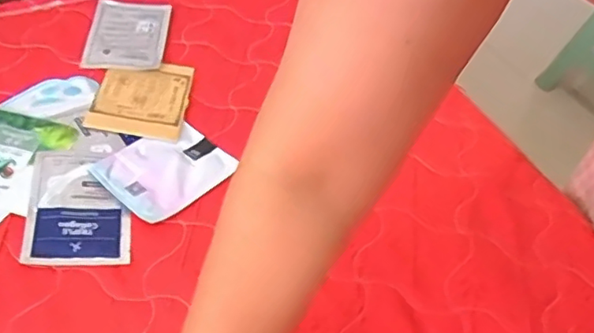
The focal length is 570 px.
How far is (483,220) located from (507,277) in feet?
0.271

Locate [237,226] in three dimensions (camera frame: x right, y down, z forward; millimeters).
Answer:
(-39, 38, 360)

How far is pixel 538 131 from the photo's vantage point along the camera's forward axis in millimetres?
1880

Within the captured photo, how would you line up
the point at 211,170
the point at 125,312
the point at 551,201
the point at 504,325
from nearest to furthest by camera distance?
the point at 125,312 < the point at 504,325 < the point at 211,170 < the point at 551,201

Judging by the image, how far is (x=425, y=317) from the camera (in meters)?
0.638

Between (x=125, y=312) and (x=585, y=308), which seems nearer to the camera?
(x=125, y=312)

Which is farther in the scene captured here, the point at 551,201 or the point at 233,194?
the point at 551,201

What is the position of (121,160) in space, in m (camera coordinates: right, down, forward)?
(-0.220, -0.008, 0.702)

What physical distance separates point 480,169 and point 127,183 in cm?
46.8

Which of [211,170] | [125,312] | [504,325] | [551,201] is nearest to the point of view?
[125,312]

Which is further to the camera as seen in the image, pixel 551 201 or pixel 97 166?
pixel 551 201

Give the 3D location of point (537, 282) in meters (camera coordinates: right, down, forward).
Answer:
(0.280, 0.139, 0.695)

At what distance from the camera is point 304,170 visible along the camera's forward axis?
347mm

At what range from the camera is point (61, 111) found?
0.739 m

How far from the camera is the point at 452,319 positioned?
63.5 cm

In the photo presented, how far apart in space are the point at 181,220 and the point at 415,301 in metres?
0.282

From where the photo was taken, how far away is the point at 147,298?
58.5cm

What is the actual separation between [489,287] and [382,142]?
398mm

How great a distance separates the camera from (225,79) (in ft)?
2.728

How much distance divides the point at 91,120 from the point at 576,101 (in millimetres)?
1589

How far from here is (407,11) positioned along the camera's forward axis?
28.2 cm

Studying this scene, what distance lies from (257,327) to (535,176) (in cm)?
59.2

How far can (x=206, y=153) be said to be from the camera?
29.23 inches
